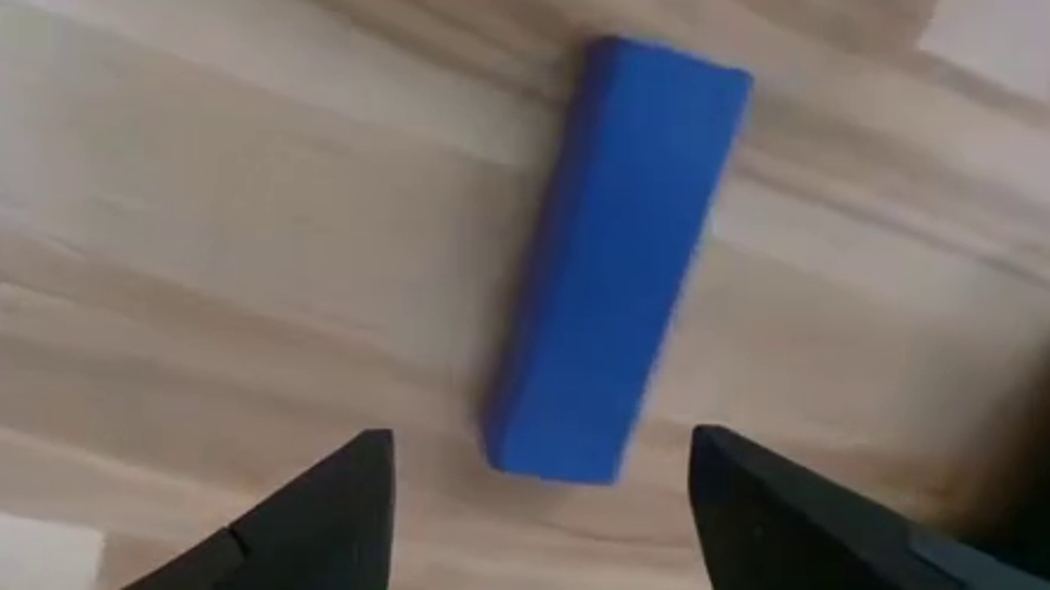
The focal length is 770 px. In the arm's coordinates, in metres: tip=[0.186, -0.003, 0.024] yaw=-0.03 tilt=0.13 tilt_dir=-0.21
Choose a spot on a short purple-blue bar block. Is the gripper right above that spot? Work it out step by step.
Short purple-blue bar block: pixel (615, 254)
Going straight down, the gripper lands at: (517, 369)
Offset right in the picture ≈ 0.016 m
Offset up in the picture ≈ 0.021 m
Picture right, in the arm's axes = (cos(yaw), sin(yaw)) = (cos(-0.03), sin(-0.03)) = (1.000, -0.030)
Picture up, in the arm's axes = (-sin(yaw), cos(yaw)) = (0.030, 1.000)
Move = offset right × picture right + offset up × picture up = 0.016 × (1.000, -0.030) + 0.021 × (0.030, 1.000) = (0.017, 0.021) m
Goal = tip + move = (0.186, -0.003) + (0.017, 0.021) = (0.203, 0.018) m
Length of the move = √(0.017² + 0.021²) = 0.027 m
Lined up (within 0.02 m)? 0.027 ≥ 0.02, so no
